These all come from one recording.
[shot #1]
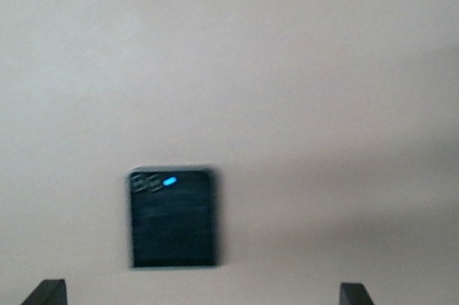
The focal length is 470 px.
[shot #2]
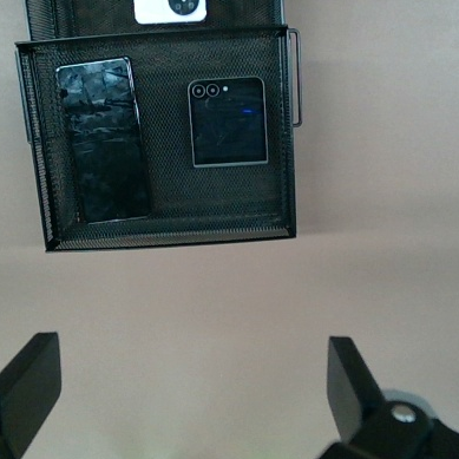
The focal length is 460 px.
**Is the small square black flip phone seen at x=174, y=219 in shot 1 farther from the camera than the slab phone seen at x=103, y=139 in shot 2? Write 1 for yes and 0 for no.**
0

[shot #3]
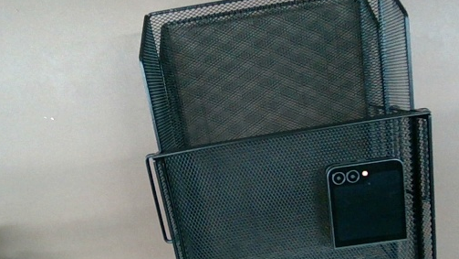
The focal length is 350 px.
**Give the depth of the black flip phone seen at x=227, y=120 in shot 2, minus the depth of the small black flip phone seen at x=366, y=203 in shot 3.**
0.098 metres.

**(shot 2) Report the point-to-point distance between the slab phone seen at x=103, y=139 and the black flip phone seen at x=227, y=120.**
Roughly 0.122 metres.

